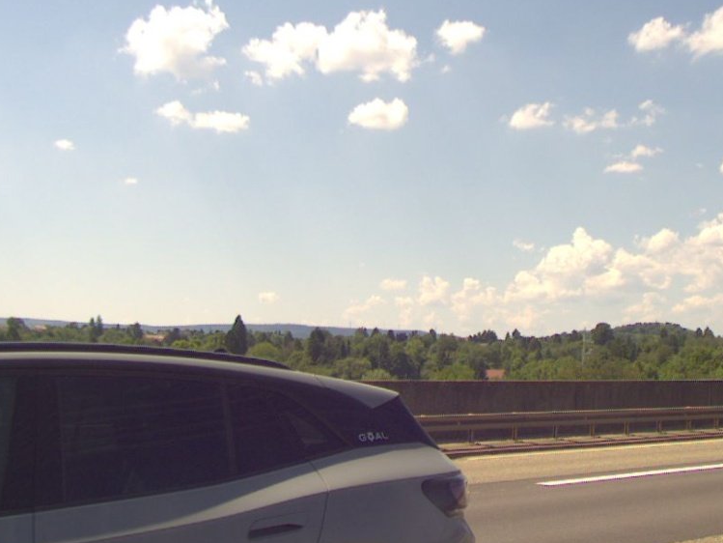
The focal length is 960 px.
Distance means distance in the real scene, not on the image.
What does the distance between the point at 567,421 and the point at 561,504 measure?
10180 millimetres

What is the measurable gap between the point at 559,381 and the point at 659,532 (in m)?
13.7

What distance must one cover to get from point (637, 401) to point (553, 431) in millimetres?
3381

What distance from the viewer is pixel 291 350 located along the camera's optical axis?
4361 millimetres

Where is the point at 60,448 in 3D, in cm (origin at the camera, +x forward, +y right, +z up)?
(329, -103, -59)

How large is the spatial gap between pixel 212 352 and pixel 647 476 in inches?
481

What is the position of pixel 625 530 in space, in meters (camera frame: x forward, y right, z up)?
(9.19, 2.62, -2.47)

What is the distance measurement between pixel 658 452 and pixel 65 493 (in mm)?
17197

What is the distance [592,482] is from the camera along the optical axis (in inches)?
540

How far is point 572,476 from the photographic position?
14.3 meters

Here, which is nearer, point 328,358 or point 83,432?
point 83,432

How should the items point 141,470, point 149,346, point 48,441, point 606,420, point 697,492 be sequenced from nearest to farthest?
1. point 141,470
2. point 48,441
3. point 149,346
4. point 697,492
5. point 606,420

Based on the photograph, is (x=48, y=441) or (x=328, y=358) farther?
(x=328, y=358)

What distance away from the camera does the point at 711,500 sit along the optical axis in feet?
37.4

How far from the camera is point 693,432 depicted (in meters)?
23.3

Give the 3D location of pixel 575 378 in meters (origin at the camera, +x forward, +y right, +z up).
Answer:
(23.07, 5.25, -2.51)

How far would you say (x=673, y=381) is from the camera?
25.4m

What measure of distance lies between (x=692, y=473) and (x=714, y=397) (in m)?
12.7

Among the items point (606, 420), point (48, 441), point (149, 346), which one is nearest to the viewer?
point (48, 441)

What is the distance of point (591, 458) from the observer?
17.5 metres

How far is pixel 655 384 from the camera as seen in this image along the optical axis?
81.9 ft

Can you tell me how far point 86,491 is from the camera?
322 centimetres

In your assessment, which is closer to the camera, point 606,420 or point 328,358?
point 328,358
